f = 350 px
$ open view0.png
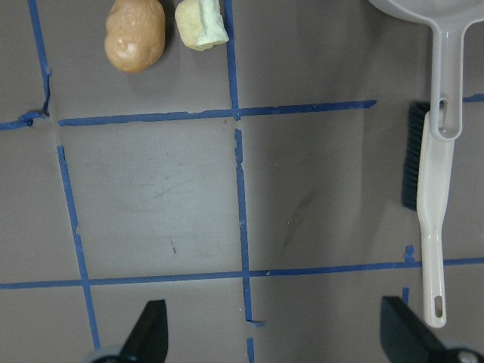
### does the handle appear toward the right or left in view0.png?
right

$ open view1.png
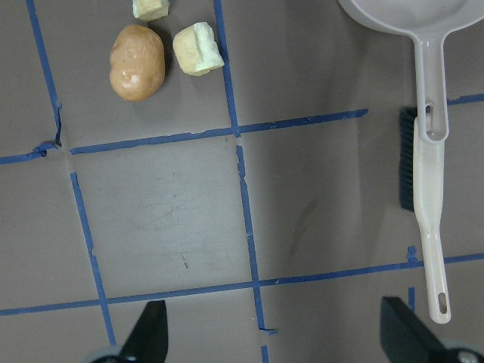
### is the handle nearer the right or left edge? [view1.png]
right

